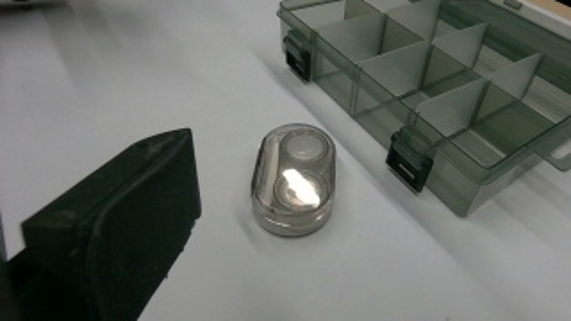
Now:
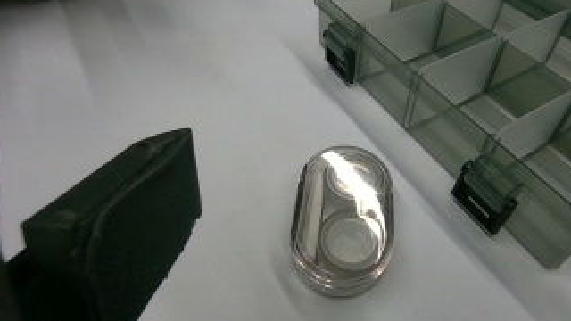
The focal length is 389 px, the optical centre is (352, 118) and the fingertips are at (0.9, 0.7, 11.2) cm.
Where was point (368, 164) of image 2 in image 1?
[317, 138]
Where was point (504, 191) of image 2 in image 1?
[421, 151]
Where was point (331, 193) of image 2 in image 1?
[285, 158]
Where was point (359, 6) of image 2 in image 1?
[316, 18]
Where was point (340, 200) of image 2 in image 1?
[292, 163]
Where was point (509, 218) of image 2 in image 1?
[428, 176]
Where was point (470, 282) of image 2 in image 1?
[397, 227]
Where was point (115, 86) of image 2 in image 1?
[96, 83]
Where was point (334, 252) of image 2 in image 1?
[286, 199]
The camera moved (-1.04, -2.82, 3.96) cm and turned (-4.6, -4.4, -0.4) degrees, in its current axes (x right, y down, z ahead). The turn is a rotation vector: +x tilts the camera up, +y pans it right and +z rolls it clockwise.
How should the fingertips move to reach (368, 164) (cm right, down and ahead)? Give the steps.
Match in image 1: (317, 138)
Lens distortion: small
Without the rotation = (317, 138) rotated by (4.6, 4.4, 0.4) degrees = (347, 107)
Disparity in y = 107 - 164 = -57 px
Pixels from centre = 107 - 118 = -11 px
Depth = (focal length × move down - pixels from centre × move ahead) / disparity = (389 × (-2.82) - (-11) × 3.96) / (-57) = (-1096.98 - (-43.56)) / (-57) = -1053.42 / (-57) = 18.5 cm
Right of the camera = (x - centre x) × depth / focal length = (368 - 352) × 18.5 / 389 = 0.8 cm
Down from the camera = (y - centre y) × depth / focal length = (164 - 118) × 18.5 / 389 = 2.2 cm
Offset = (right, down, depth) - fingertips = (0.8, 2.2, 18.5) - (0.9, 0.7, 11.2) = (-0.1, 1.5, 7.3) cm
Between the fingers? no
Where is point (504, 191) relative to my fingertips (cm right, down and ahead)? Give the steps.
Match in image 1: (421, 151)
Lens distortion: small
Without the rotation = (421, 151) rotated by (4.6, 4.4, 0.4) degrees = (452, 121)
Disparity in y = 121 - 191 = -70 px
Pixels from centre = 121 - 118 = 3 px
Depth = (focal length × move down - pixels from centre × move ahead) / disparity = (389 × (-2.82) - 3 × 3.96) / (-70) = (-1096.98 - 11.88) / (-70) = -1108.86 / (-70) = 15.8 cm
Right of the camera = (x - centre x) × depth / focal length = (504 - 352) × 15.8 / 389 = 6.2 cm
Down from the camera = (y - centre y) × depth / focal length = (191 - 118) × 15.8 / 389 = 3.0 cm
Offset = (right, down, depth) - fingertips = (6.2, 3.0, 15.8) - (0.9, 0.7, 11.2) = (5.3, 2.3, 4.6) cm
Between the fingers? no
